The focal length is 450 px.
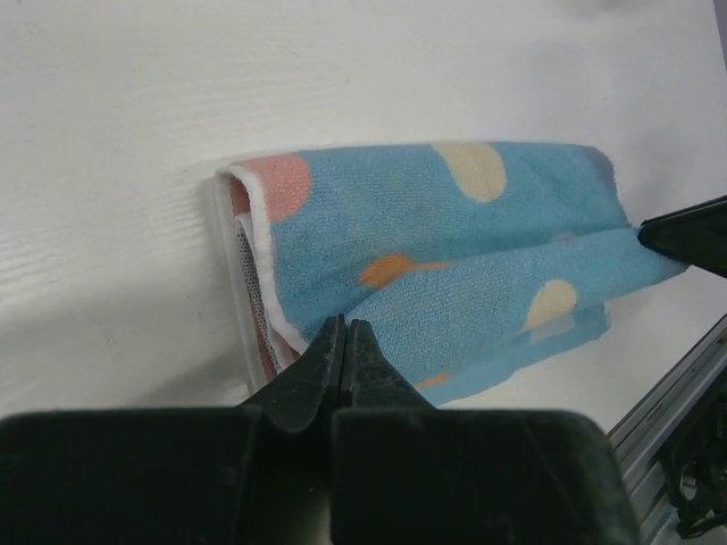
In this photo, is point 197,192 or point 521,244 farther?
point 521,244

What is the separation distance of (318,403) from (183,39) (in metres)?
0.168

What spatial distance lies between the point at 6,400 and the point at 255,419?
148mm

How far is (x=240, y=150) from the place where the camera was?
18.8cm

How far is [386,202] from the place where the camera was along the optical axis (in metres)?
0.199

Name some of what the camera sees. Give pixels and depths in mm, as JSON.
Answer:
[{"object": "towel", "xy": [454, 216], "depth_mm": 220}]

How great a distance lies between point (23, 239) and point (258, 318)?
0.272ft

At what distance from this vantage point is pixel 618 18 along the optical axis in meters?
0.376

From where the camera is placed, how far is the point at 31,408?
144mm

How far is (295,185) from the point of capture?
0.568ft

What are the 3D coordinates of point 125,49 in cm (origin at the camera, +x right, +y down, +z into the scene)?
(-9.1, -8.6, 16.6)

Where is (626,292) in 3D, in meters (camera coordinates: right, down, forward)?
(0.149, 0.008, 0.252)

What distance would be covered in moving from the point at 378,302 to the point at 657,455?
33.4 centimetres

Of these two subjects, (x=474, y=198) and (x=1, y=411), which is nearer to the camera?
(x=1, y=411)

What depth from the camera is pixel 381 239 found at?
7.73 inches

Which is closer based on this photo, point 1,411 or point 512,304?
point 1,411

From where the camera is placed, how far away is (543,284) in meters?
0.211

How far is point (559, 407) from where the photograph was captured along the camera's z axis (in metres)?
0.295
